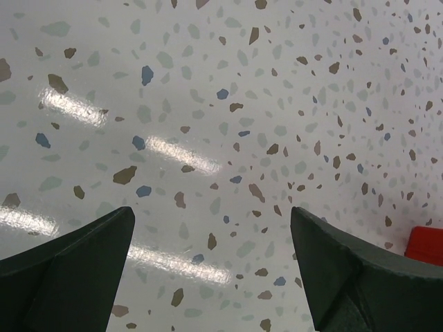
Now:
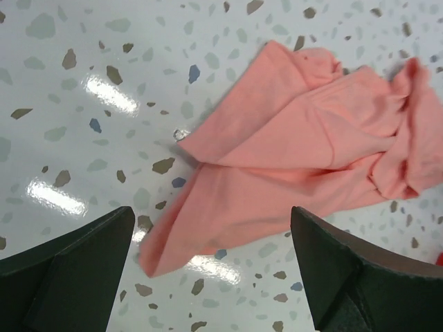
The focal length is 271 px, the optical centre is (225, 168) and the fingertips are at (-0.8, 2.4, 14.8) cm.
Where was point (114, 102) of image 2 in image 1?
[62, 113]
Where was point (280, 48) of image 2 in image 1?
[235, 40]
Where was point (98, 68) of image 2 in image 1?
[38, 78]
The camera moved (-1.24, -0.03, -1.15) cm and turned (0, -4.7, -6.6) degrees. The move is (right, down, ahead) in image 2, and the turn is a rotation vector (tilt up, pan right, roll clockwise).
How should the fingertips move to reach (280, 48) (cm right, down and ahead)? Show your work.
Match in image 1: (235, 40)
Lens distortion: small
With the camera's turn undone = (235, 40) rotated by (0, 4.7, 6.6) degrees = (272, 42)
Parallax in x = 272 - 280 = -8 px, too small to triangulate
Depth ≈ 33.0 cm
Right of the camera ≈ 6.7 cm
Down from the camera ≈ -14.8 cm
Offset = (right, down, depth) - fingertips = (6.7, -14.8, 33.0) - (-0.8, 2.4, 14.8) = (7.5, -17.2, 18.2) cm
Between the fingers? no
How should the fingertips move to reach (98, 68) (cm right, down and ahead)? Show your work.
Match in image 1: (38, 78)
Lens distortion: small
With the camera's turn undone = (38, 78) rotated by (0, 4.7, 6.6) degrees = (80, 64)
Parallax in x = 80 - 98 = -18 px
Pixels from centre = 80 - 225 = -145 px
Depth = (focal length × move right - pixels from centre × move ahead) / parallax = (271 × (-1.24) - (-145) × (-1.15)) / (-18) = (-336.04 - 166.75) / (-18) = -502.79 / (-18) = 27.9 cm
Right of the camera ≈ -13.3 cm
Down from the camera ≈ -10.4 cm
Offset = (right, down, depth) - fingertips = (-13.3, -10.4, 27.9) - (-0.8, 2.4, 14.8) = (-12.5, -12.8, 13.1) cm
Between the fingers? no
